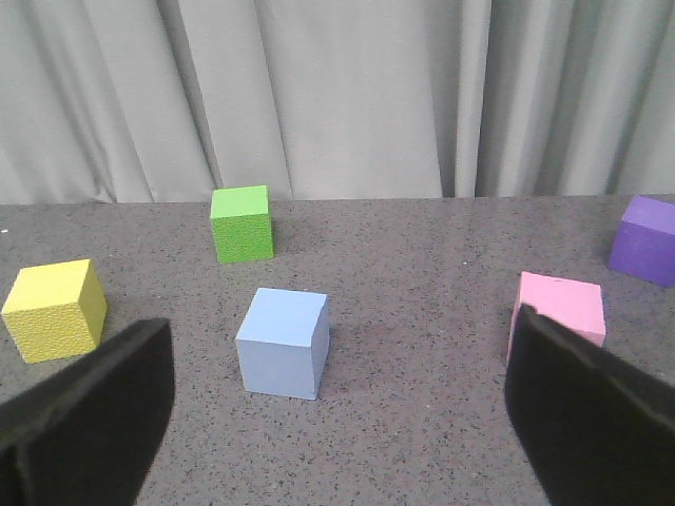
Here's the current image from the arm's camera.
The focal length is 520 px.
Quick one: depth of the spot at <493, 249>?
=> 57.7 cm
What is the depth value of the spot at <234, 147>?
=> 63.2 cm
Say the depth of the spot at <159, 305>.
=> 51.8 cm
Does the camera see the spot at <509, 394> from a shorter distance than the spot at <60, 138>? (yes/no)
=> yes
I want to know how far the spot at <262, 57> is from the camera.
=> 58.2 cm
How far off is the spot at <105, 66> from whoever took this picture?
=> 60.5 cm
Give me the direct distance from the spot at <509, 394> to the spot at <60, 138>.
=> 67.4 cm
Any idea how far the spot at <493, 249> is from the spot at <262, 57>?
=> 33.6 cm
